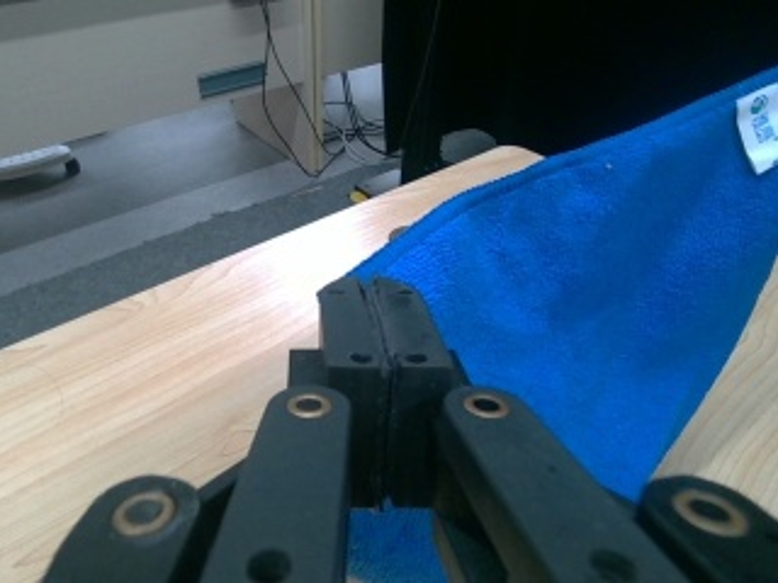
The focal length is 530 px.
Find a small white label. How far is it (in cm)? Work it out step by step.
Location: (767, 137)
Opposite edges: (754, 92), (777, 164)
Span in the image = √((777 - 754)² + (164 - 92)²) = 76 px
Physical span ≈ 3.2 cm
Depth = focal length × physical span / span in the image = 530 × 3.2 / 76 = 22.3 cm
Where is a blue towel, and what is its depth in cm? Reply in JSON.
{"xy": [560, 270], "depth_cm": 19.7}
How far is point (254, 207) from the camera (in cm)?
166.6
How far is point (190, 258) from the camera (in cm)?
146.6
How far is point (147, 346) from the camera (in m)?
0.41
